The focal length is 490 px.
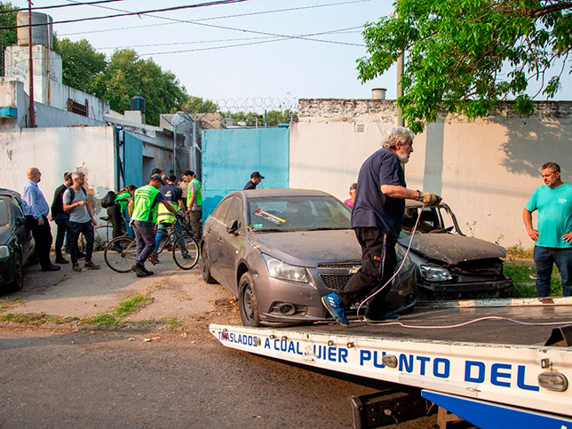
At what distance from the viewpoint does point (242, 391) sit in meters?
4.06

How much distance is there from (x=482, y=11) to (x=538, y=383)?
24.2 ft

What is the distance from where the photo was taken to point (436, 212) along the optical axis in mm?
8069

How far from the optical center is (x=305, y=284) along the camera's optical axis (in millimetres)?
4657

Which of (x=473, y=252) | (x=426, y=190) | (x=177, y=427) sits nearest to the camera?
(x=177, y=427)

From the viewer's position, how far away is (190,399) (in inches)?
154

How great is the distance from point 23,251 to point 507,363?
796cm

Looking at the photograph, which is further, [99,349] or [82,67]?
[82,67]

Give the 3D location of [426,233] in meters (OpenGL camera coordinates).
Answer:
(2.17, -0.29, -7.52)

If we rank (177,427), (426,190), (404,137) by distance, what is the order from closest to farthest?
1. (177,427)
2. (404,137)
3. (426,190)

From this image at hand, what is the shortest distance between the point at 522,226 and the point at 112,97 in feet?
131

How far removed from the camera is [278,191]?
6824 millimetres

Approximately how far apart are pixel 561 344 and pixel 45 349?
4.83m

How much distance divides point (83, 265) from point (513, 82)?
9.59 metres

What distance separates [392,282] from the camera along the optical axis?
471 cm

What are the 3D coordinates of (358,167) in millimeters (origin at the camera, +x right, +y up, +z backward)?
(1801, 1172, -12151)

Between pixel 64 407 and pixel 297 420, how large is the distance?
1.80 meters

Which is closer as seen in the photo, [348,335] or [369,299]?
[348,335]

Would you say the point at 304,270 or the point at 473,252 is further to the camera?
the point at 473,252

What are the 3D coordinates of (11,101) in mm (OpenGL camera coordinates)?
(-7231, 2976, -12827)

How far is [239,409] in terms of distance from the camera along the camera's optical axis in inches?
146

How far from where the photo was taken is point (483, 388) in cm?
255

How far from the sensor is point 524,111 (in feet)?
35.4
